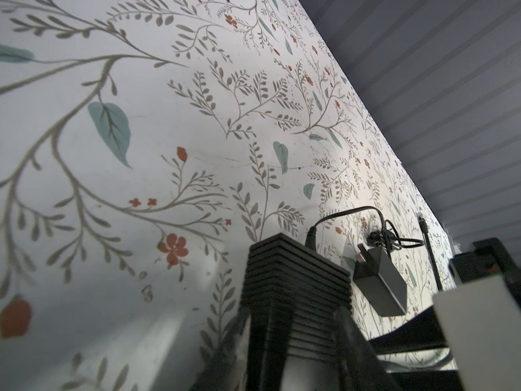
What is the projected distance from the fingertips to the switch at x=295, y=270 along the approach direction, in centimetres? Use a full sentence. Ignoring sideways offset, the switch at x=295, y=270 is ahead of the fingertips along the gripper's axis by 2.4 cm.
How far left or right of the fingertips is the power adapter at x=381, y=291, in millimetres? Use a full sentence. The lateral shift required before the jaws line up with the power adapter at x=381, y=291 is 79 mm right.
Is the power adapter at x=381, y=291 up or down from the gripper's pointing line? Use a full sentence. To aim directly at the power adapter at x=381, y=291, the end effector must shift, in its own frame, down.
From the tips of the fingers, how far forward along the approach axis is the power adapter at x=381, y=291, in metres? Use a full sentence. Along the tool axis, the power adapter at x=381, y=291 sits beyond the tool tip by 0.074 m.
